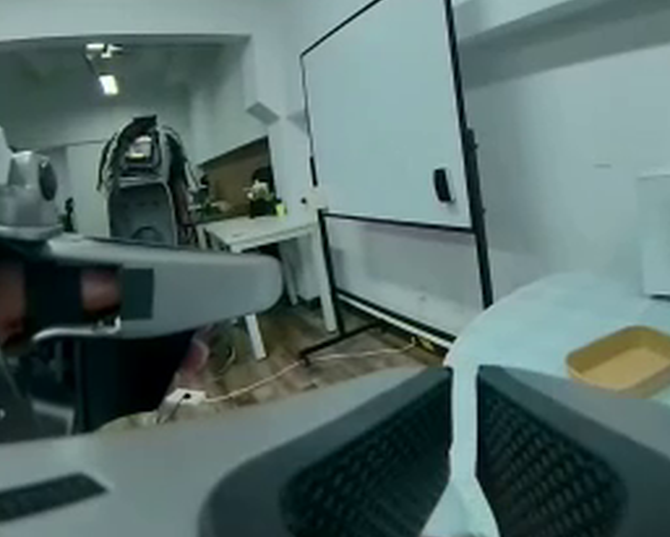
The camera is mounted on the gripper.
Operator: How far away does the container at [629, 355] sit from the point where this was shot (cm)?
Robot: 48.3 cm, roughly.
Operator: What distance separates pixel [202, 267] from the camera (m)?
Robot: Its depth is about 0.160 m.
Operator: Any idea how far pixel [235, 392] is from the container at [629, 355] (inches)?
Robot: About 80.2 in, straight-line.
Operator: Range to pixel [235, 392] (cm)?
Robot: Roughly 220.8 cm.
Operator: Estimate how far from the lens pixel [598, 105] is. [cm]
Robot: The depth is 91.2 cm.
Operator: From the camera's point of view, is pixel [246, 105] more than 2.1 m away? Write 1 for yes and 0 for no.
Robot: 1
